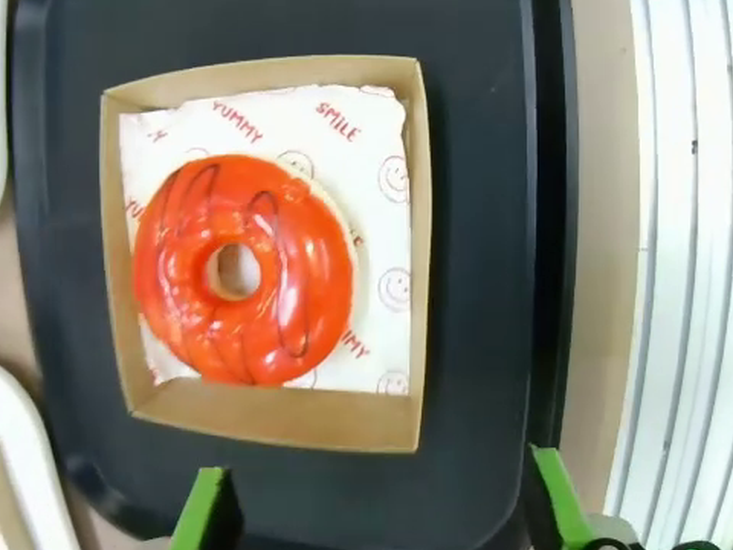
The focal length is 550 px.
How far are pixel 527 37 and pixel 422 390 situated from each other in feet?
0.500

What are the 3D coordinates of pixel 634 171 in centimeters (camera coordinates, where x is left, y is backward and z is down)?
(-10.6, -20.0, -4.2)

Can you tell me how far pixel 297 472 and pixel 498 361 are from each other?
0.366ft

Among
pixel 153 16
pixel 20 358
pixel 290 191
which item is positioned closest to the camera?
pixel 290 191

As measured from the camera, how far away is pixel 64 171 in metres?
0.254

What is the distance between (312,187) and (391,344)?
2.87 inches

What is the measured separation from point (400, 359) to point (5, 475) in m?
0.284

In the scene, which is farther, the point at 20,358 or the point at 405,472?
the point at 20,358

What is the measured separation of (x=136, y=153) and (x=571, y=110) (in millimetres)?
183

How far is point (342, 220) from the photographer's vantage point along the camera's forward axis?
213 mm

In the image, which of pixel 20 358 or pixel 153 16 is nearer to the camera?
pixel 153 16

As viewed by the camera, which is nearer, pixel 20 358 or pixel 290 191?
pixel 290 191

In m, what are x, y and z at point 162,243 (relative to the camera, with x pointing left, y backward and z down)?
(0.080, -0.208, -0.013)

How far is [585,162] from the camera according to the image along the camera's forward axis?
0.657ft

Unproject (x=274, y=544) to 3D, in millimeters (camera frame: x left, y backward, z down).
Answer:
(47, -263, 141)

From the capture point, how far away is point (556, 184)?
201 mm

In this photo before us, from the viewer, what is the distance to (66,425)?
0.913ft

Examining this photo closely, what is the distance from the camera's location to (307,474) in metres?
0.254

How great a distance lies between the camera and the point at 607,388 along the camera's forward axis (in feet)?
0.705

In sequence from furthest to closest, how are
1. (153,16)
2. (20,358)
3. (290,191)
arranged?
1. (20,358)
2. (153,16)
3. (290,191)

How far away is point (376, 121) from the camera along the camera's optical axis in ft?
0.700

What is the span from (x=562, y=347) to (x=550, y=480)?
90 millimetres

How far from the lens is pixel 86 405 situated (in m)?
0.278
